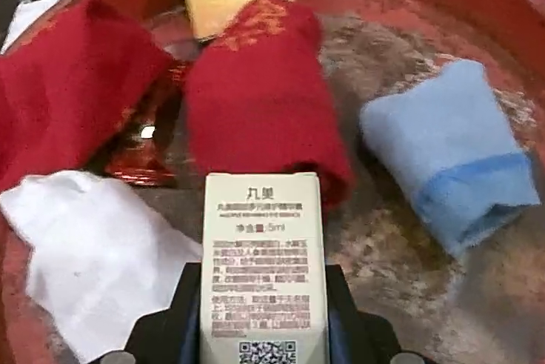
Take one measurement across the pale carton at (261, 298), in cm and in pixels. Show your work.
Actual span: about 2.8 cm
Opposite edges: (201, 298), (327, 298)
Apparent span = 327 - 201 = 126 px
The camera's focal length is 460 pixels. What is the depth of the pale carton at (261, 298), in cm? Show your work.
Distance = focal length * actual span / apparent span = 460 * 2.8 / 126 = 10.2 cm
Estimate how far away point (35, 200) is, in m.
0.137
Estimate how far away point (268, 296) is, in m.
0.097
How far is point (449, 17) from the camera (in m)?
0.234
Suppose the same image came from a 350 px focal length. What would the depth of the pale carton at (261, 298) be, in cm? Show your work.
Distance = focal length * actual span / apparent span = 350 * 2.8 / 126 = 7.8 cm
